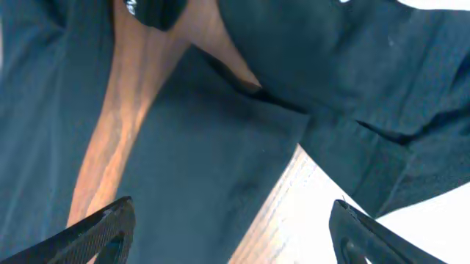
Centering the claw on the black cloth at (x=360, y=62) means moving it 8.4cm to the right and 4.7cm up.
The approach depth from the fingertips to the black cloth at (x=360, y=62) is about 9.0cm.
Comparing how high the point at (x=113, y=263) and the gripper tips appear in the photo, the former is lower.
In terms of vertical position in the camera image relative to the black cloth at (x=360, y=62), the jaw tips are further down.
